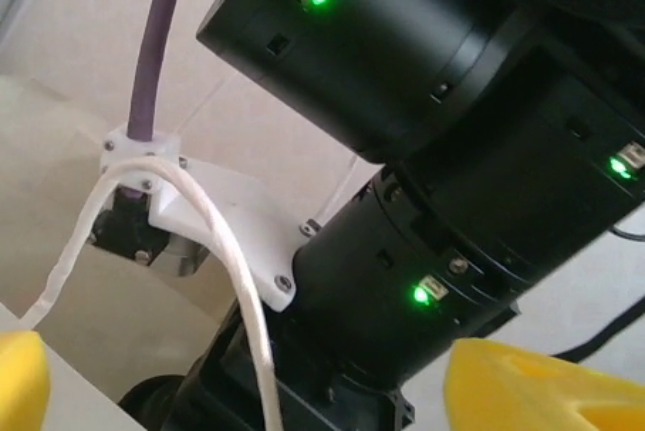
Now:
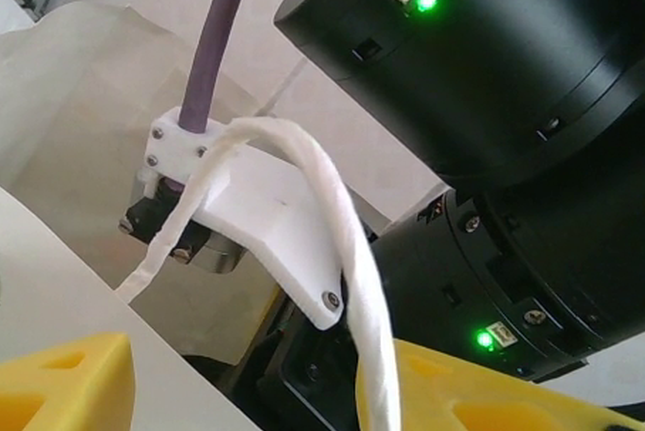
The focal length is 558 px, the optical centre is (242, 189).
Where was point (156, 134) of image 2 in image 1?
moved
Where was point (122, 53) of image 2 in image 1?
[35, 118]
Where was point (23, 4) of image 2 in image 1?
out of view
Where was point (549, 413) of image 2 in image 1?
on the gripper
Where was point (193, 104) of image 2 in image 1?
moved
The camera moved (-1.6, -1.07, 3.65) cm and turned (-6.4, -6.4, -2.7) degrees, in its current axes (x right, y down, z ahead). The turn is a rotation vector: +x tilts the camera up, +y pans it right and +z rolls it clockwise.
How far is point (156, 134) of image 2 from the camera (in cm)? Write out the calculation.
Same point in image 1: it moved, so can't triangulate
Estimated depth: about 15.2 cm
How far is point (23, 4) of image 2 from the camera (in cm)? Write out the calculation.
Same point in image 1: out of view, so can't triangulate
Estimated depth: about 72.5 cm
